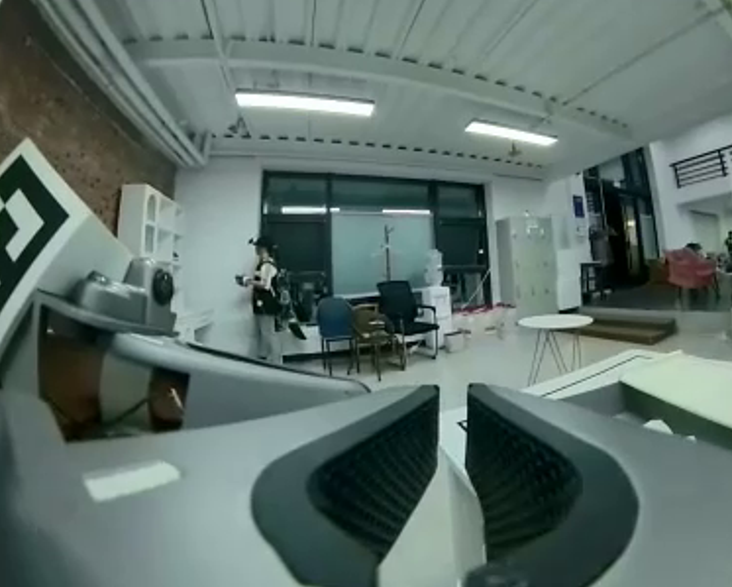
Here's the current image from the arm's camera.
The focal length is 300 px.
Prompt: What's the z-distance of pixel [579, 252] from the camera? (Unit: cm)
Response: approx. 419.5 centimeters

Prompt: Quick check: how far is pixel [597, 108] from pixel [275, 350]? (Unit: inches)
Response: approx. 183.9 inches

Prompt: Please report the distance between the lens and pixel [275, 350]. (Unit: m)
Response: approx. 3.569 meters

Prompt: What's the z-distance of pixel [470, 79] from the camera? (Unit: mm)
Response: approx. 2071 millimeters

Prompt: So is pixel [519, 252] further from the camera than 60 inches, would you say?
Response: yes

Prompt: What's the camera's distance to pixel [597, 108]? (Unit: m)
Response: approx. 2.189 meters

